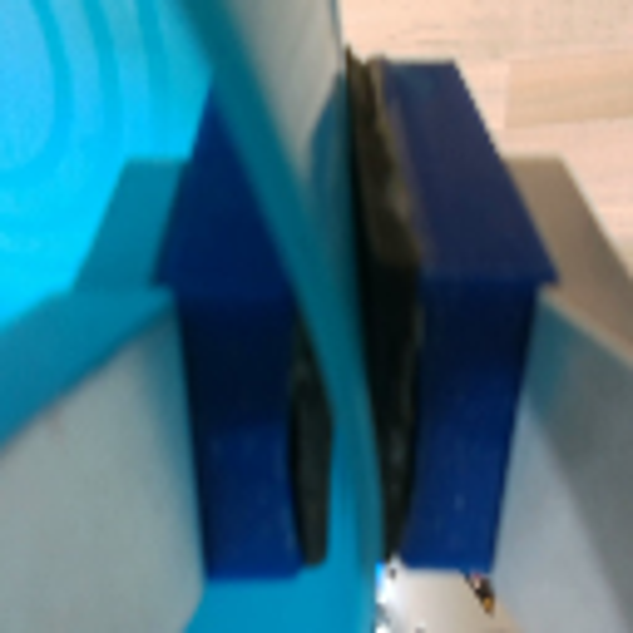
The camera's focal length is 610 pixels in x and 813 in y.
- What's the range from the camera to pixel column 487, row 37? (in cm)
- About 39.1 cm.
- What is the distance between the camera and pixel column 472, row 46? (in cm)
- About 39.3 cm.
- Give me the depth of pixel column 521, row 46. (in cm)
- About 39.4 cm.
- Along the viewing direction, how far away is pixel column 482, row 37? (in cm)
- About 39.1 cm.
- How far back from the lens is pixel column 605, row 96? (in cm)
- About 41.0 cm.
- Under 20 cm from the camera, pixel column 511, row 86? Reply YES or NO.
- NO.
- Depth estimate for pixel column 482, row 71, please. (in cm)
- About 40.1 cm.
